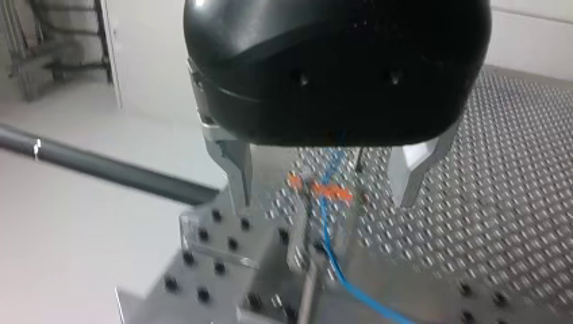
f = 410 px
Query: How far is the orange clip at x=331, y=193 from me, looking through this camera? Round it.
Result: 46 centimetres
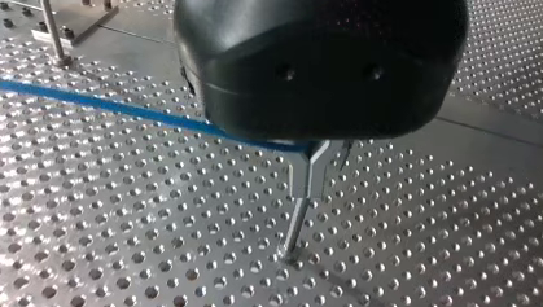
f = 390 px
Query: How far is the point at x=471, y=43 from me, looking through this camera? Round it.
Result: 58 centimetres
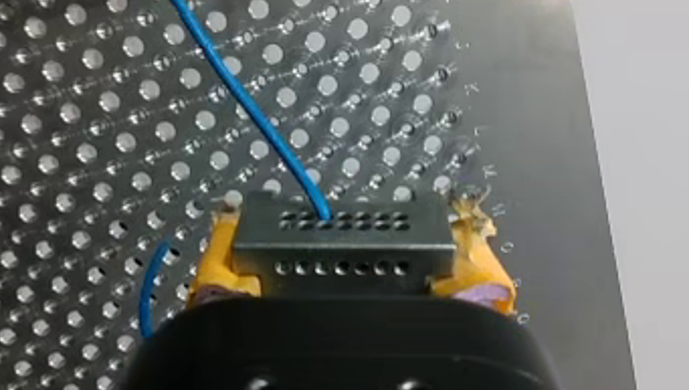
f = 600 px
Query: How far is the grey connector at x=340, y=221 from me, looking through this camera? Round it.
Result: 13 centimetres
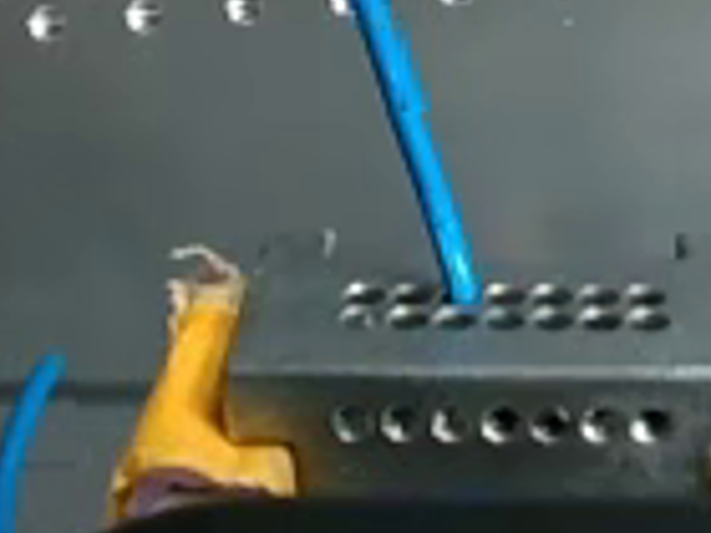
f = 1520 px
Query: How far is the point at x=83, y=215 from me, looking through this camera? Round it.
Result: 29 centimetres
